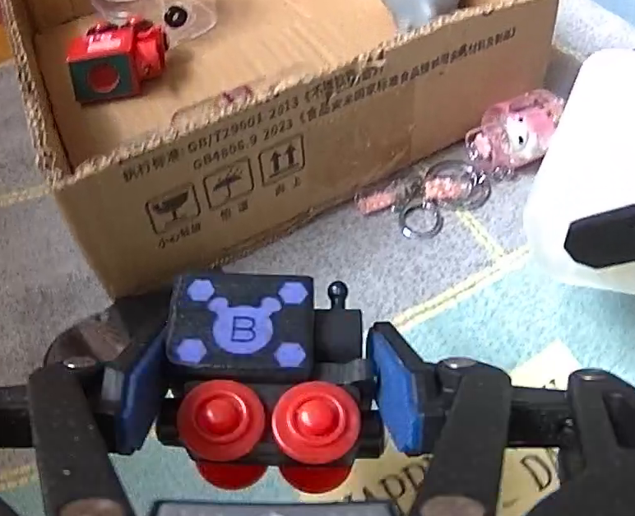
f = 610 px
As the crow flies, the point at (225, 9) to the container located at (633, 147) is 295 mm.
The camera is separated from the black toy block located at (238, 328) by 138 mm.
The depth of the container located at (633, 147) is 167 mm.
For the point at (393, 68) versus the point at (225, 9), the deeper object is the point at (225, 9).
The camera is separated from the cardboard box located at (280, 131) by 233 mm.
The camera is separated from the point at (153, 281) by 254 mm.
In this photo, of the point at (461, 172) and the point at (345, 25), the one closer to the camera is the point at (461, 172).
